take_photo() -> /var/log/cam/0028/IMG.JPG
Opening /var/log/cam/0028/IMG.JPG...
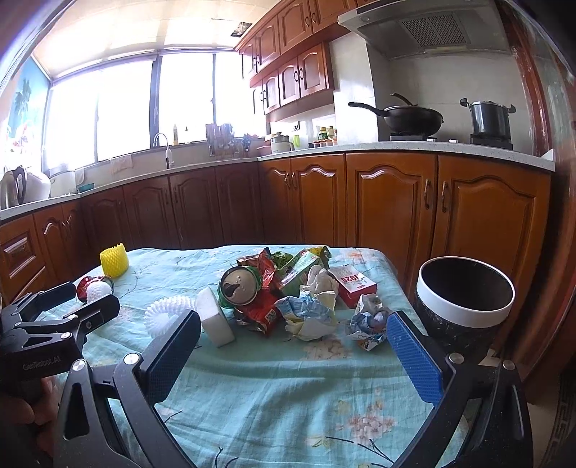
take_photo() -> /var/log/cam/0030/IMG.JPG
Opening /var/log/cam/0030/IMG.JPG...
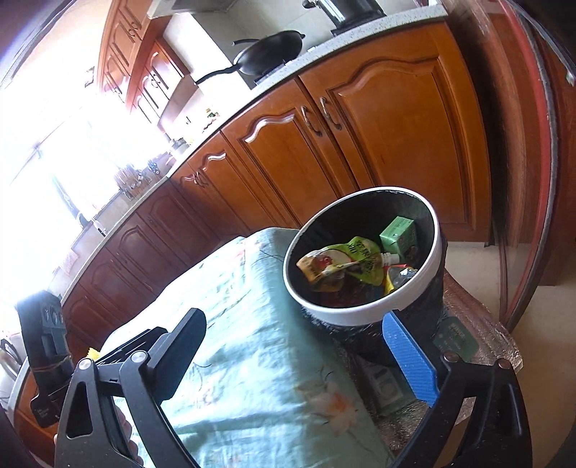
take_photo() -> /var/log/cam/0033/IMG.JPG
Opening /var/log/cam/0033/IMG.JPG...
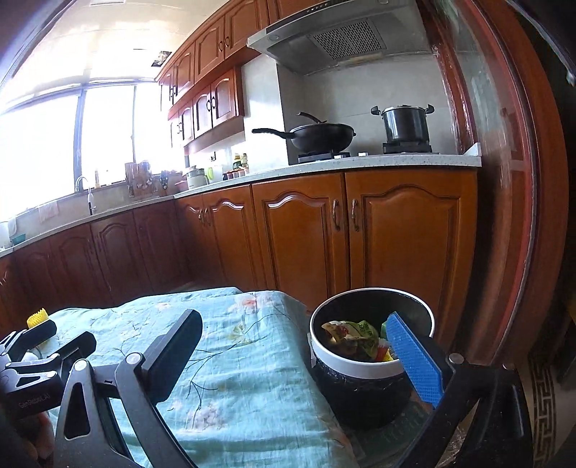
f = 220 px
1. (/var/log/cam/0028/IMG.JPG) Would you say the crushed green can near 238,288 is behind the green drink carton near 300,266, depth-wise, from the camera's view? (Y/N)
N.
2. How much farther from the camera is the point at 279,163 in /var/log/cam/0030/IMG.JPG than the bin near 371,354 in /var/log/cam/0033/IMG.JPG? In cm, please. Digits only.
49.7
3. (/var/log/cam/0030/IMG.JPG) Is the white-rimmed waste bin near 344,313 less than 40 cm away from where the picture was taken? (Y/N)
Y.
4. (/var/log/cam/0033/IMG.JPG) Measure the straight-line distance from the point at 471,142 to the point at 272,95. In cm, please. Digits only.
108.5
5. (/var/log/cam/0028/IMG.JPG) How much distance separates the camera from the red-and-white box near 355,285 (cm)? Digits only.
32.0
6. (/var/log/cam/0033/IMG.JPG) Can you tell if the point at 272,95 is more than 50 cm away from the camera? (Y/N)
Y.
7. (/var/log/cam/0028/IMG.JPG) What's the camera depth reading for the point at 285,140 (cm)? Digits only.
168.1
